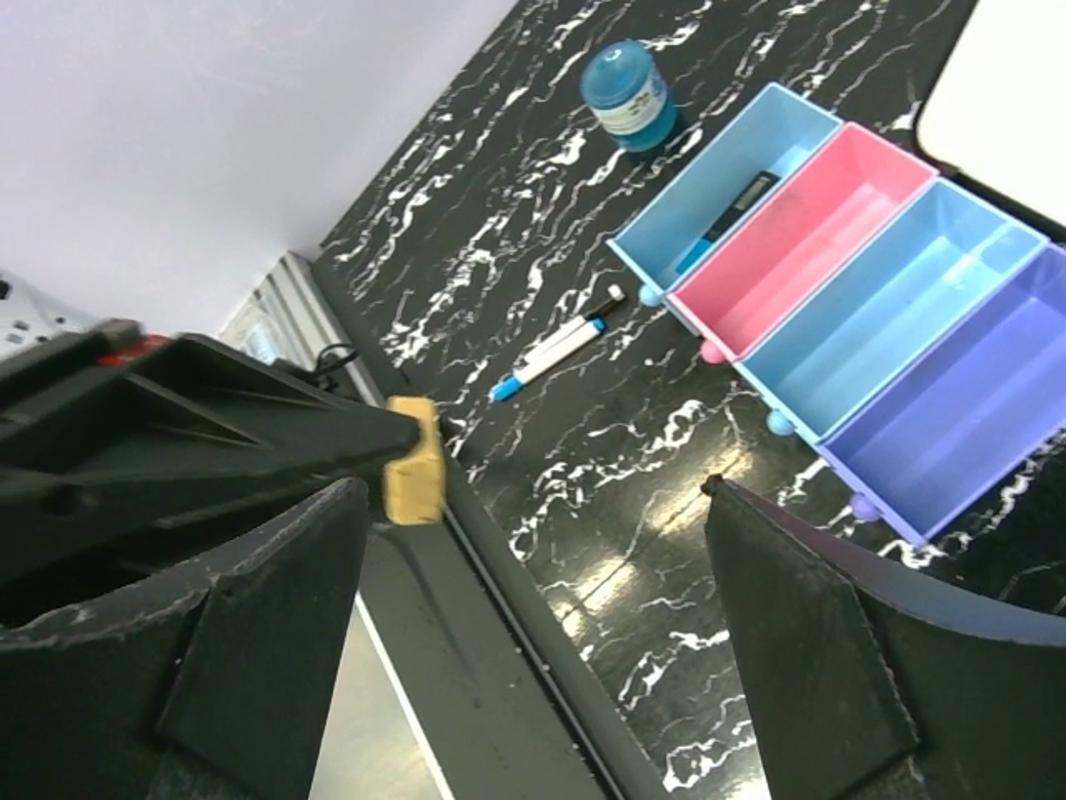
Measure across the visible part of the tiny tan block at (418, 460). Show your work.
True size ≈ 1.3 cm
Edges: (393, 460), (443, 460)
Size in pixels = 443 - 393 = 50 px
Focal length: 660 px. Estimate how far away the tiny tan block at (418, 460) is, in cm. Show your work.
Depth = focal length × true size / size in pixels = 660 × 1.3 / 50 = 17.2 cm
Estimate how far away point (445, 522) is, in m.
0.62
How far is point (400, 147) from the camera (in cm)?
81.5
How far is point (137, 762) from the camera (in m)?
0.07
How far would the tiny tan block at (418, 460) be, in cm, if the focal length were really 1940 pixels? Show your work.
Depth = focal length × true size / size in pixels = 1940 × 1.3 / 50 = 50.4 cm
